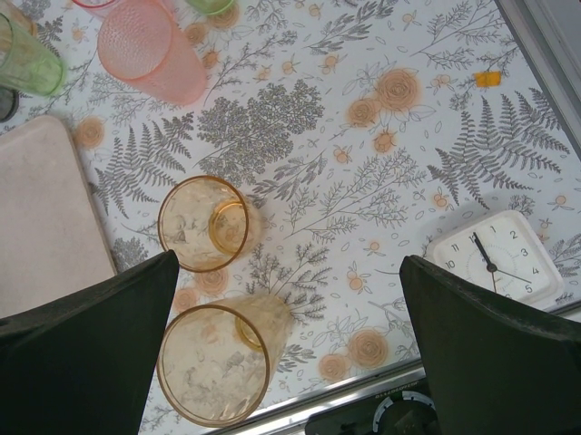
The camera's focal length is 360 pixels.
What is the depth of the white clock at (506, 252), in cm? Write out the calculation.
Physical size ≈ 9.1 cm
Endpoints: (456, 230), (560, 276)
Size in the image = √((560 - 456)² + (276 - 230)²) = 114 px
Distance from the camera = focal length × physical size / size in the image = 360 × 9.1 / 114 = 28.7 cm
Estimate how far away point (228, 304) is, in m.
0.26
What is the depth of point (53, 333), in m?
0.07
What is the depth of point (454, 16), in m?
0.36
